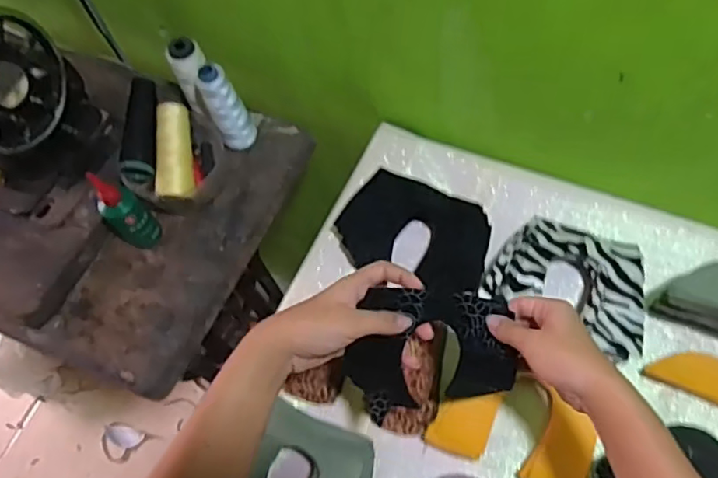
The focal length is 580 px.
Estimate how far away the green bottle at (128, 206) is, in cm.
66.5
